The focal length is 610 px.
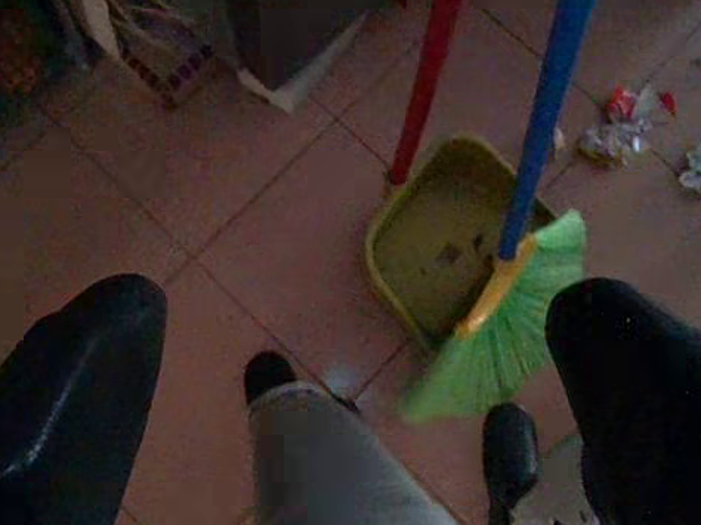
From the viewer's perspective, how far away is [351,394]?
30.82 inches

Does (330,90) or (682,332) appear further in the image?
(330,90)

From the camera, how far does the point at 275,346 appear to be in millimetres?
789

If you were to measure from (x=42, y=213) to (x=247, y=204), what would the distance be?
0.924ft

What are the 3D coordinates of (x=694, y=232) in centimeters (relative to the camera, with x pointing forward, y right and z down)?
(87.3, 48.1, -4.1)

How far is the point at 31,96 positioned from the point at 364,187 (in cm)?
48.8

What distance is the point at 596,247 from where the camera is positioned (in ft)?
2.803

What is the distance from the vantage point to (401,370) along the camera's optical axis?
794 millimetres

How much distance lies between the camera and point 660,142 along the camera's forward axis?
895mm

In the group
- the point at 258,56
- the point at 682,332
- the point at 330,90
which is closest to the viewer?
the point at 682,332

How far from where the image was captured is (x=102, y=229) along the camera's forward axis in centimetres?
80.1

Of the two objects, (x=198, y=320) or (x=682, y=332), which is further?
(x=198, y=320)

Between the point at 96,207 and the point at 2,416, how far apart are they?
2.674 ft

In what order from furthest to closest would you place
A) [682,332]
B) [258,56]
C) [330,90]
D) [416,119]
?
1. [330,90]
2. [258,56]
3. [416,119]
4. [682,332]

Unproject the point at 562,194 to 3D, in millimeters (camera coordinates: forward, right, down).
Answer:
(866, 296, -95)

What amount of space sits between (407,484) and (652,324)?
0.125 meters

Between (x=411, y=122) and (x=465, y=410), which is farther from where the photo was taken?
(x=465, y=410)

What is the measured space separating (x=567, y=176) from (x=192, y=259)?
1.758 ft

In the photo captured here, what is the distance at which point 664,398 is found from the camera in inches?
2.83

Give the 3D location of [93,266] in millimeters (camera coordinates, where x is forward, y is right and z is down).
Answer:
(789, -346, 6)

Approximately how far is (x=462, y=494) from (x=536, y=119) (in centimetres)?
49.8

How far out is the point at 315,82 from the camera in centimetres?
86.7

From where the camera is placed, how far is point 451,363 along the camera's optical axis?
0.764m
